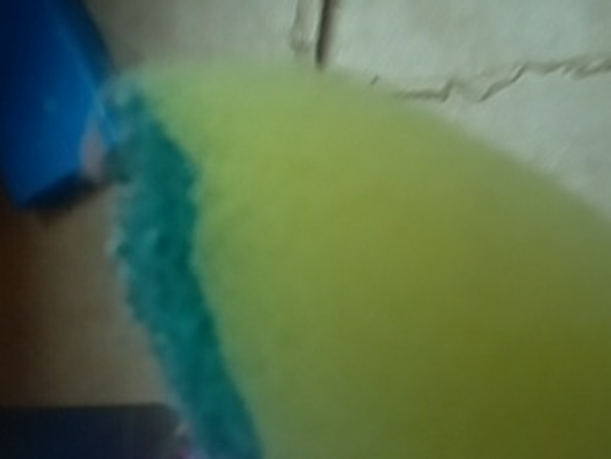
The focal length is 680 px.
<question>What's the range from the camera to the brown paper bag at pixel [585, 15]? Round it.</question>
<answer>The camera is 5 in from the brown paper bag at pixel [585, 15].</answer>
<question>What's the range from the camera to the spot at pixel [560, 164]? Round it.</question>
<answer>The camera is 5 in from the spot at pixel [560, 164].</answer>
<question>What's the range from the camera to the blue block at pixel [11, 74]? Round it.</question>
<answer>The camera is 6 in from the blue block at pixel [11, 74].</answer>
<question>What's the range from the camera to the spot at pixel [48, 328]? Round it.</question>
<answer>The camera is 6 in from the spot at pixel [48, 328].</answer>
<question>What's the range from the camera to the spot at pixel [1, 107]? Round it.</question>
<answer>The camera is 6 in from the spot at pixel [1, 107].</answer>
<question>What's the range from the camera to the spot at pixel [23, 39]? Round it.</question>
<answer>The camera is 6 in from the spot at pixel [23, 39].</answer>
